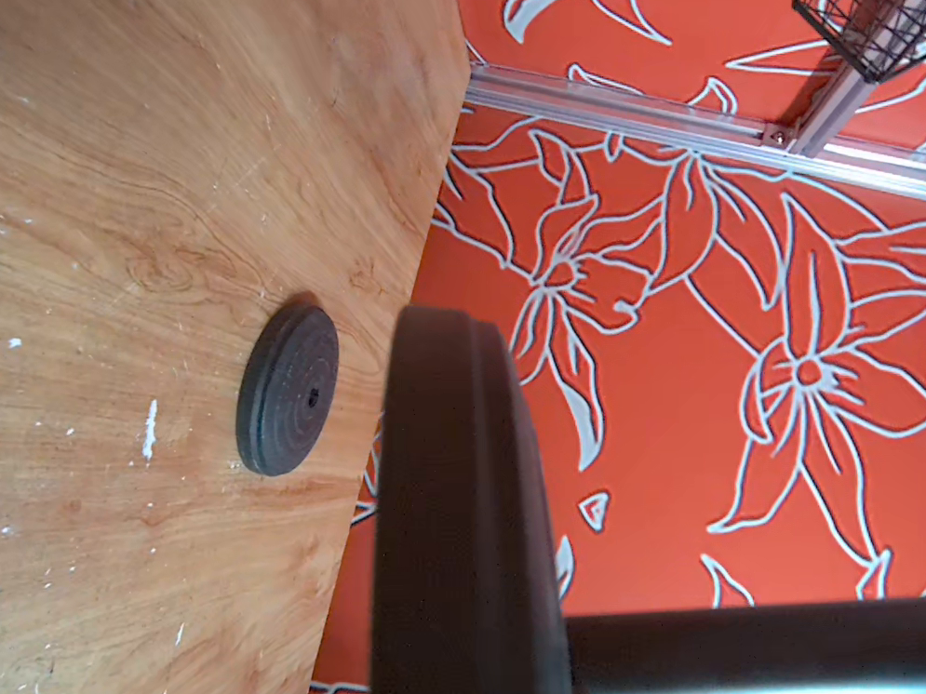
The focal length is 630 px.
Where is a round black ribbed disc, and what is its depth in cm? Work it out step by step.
Position in the image: (288, 383)
Endpoints: (266, 473), (308, 305)
Apparent size = √((308 − 266)² + (473 − 305)²) = 173 px
True size ≈ 10.6 cm
Depth = focal length × true size / apparent size = 630 × 10.6 / 173 = 38.6 cm
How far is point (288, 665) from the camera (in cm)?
57.1
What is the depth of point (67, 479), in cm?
25.6
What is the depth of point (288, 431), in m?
0.407
